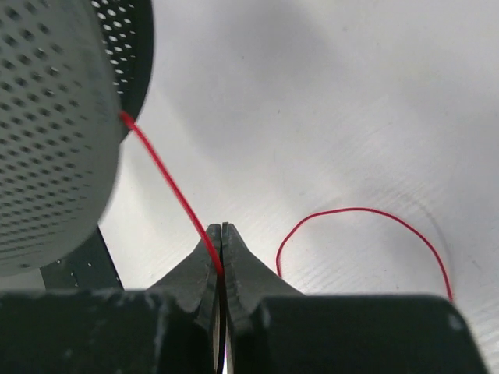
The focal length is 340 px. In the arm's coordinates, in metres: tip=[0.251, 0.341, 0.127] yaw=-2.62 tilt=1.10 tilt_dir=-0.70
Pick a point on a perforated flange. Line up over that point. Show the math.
Perforated flange: at (7, 139)
Where the gripper would land: (311, 228)
Error right in the picture ~ -0.019 m
Error up in the picture ~ 0.026 m
Picture right, in the arm's axes = (cos(yaw), sin(yaw)) = (cos(-2.62), sin(-2.62)) = (-0.867, -0.498)
Picture up, in the arm's axes = (-sin(yaw), cos(yaw)) = (0.498, -0.867)
Move = error right * picture right + error up * picture up = -0.019 * (-0.867, -0.498) + 0.026 * (0.498, -0.867) = (0.029, -0.013) m
Target = tip + move = (0.251, 0.341) + (0.029, -0.013) = (0.280, 0.328) m
Length of the move = sqrt(0.029**2 + (-0.013)**2) = 0.032 m
Already lined up (within 0.02 m)? 0.032 >= 0.02, so no
